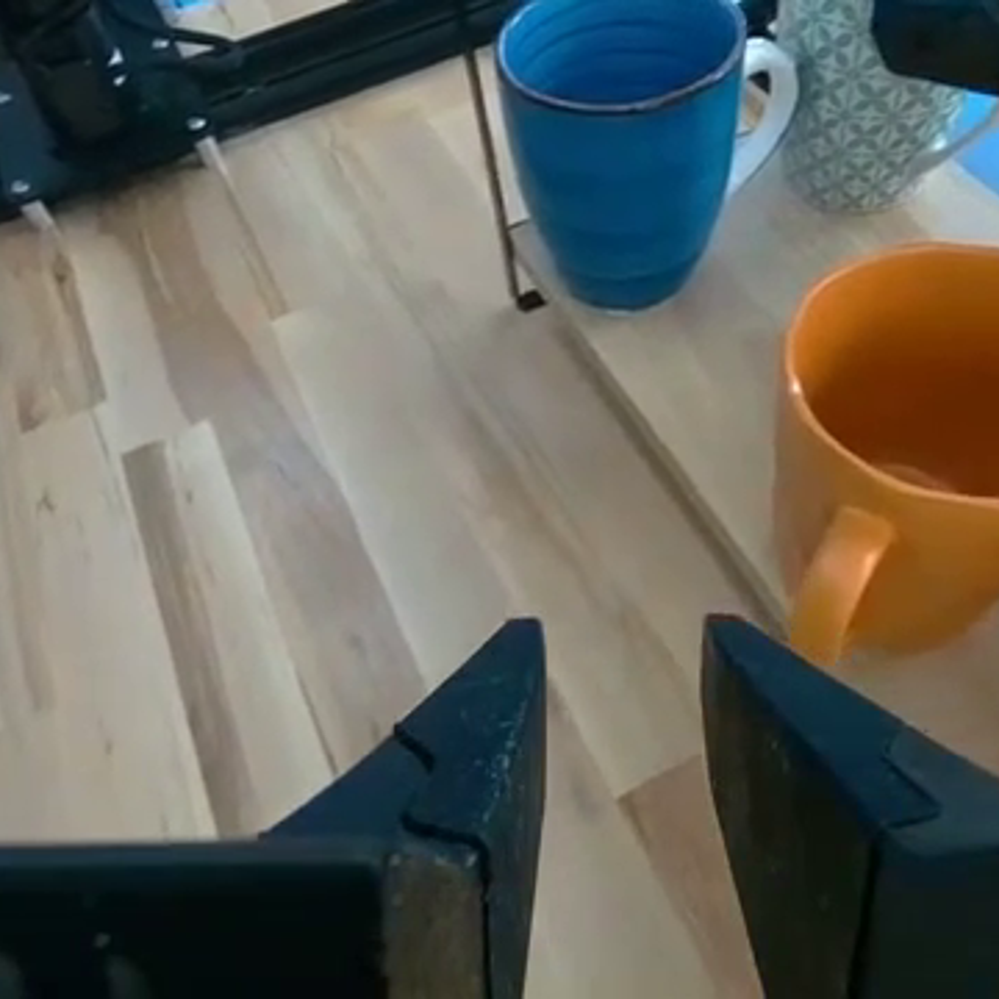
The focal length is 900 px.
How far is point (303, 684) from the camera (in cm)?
34.8
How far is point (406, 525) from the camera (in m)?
0.384
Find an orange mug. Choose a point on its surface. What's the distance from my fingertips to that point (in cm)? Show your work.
Where the fingertips would meet: at (628, 653), depth ≈ 10.9 cm
Orange mug: at (967, 439), depth ≈ 28.3 cm
Forward = object depth - fingertip depth = 28.3 - 10.9 = 17.4 cm
Right of the fingertips ≈ 12.4 cm
Down from the fingertips ≈ -3.7 cm
Total distance = √(forward² + right² + down²) = √(17.4² + 12.4² + (-3.7)²) = 21.7 cm
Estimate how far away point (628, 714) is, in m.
0.328
